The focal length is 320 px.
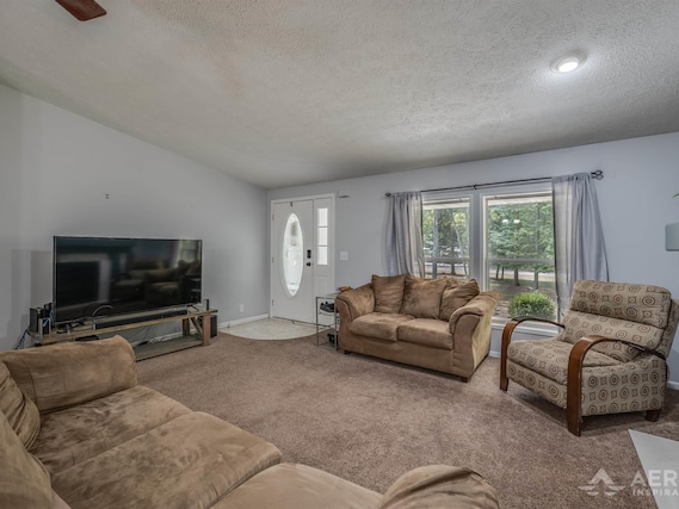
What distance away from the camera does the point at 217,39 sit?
2.22m

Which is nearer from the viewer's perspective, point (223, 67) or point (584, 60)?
point (584, 60)

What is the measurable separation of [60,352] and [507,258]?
4.01 meters

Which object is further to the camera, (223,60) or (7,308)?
(7,308)

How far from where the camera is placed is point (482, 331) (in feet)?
10.6

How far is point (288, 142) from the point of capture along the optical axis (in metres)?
3.75

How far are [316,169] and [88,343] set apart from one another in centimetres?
340

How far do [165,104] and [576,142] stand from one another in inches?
162

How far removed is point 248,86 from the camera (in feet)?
8.92

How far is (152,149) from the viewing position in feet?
13.9

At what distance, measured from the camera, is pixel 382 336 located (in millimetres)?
3379

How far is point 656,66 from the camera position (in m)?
2.00

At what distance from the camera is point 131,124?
372 centimetres

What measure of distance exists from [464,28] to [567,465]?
2.62 m

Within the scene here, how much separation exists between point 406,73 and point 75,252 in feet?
11.7

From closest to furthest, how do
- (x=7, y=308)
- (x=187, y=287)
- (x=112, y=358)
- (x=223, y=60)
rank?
(x=112, y=358) < (x=223, y=60) < (x=7, y=308) < (x=187, y=287)

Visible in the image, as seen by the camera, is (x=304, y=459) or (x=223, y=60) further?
(x=223, y=60)

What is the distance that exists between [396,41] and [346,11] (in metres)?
0.37

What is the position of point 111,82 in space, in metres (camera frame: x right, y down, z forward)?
(-2.04, -1.54, 2.92)

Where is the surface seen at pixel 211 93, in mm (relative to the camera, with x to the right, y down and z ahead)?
(-1147, -1454, 2908)

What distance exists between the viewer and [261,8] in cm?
191

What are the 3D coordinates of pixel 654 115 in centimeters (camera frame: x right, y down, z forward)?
(258, -114, 253)

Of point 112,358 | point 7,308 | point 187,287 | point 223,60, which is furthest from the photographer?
point 187,287
